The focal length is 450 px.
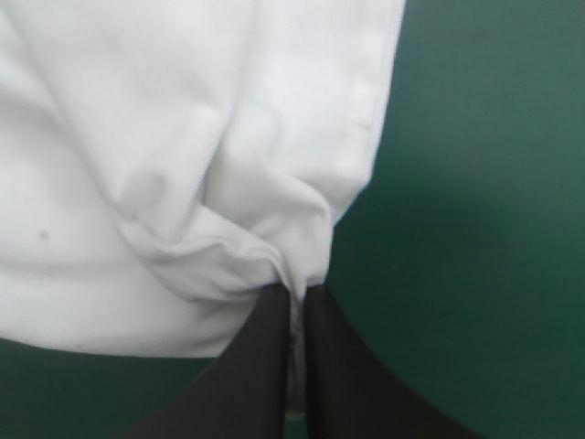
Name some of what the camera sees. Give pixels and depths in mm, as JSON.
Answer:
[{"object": "puckered T-shirt", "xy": [196, 128], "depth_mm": 128}]

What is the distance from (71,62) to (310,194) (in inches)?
3.05

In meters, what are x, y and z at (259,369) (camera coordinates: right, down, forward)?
(-0.006, 0.030, 0.079)

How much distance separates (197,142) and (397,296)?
0.08 metres

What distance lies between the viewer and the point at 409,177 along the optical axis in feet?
0.44

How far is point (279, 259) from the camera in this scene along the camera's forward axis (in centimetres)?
12.5

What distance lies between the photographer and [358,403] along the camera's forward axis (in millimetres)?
68

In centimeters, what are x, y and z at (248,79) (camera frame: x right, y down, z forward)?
(-1.2, -3.3, 12.6)

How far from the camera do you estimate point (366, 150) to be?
0.13 metres

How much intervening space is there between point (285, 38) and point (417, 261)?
0.08m

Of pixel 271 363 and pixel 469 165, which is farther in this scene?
pixel 469 165

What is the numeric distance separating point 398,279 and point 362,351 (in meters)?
0.06

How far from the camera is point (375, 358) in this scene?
83mm

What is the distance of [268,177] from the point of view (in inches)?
4.92

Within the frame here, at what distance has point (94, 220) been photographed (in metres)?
0.14

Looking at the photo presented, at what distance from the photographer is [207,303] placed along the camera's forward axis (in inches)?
5.50
